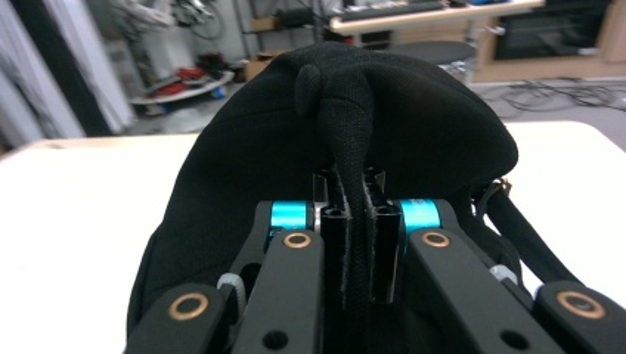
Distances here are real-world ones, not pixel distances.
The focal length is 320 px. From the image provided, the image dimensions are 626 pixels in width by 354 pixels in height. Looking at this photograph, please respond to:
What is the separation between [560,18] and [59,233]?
2.92 meters

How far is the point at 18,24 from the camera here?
3.883 ft

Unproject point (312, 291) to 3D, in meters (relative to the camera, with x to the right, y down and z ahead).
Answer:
(0.000, 0.021, 0.058)

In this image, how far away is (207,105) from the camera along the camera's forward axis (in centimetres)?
278.0

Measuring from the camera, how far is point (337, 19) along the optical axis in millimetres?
1481

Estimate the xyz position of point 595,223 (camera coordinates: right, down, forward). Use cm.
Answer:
(24.7, 4.0, 27.7)

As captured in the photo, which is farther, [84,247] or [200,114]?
[200,114]

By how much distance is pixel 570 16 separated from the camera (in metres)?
2.15

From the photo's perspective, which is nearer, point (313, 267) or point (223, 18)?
point (313, 267)

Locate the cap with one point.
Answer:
(412,111)

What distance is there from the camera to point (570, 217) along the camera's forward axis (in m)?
0.29

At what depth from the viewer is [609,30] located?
2.10 meters

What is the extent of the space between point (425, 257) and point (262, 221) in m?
0.04

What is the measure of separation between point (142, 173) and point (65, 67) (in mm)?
1168

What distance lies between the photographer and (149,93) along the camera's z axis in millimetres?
2839

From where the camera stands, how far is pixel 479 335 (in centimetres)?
4.9

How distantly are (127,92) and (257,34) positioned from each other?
1.36m

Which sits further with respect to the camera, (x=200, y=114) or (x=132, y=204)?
(x=200, y=114)
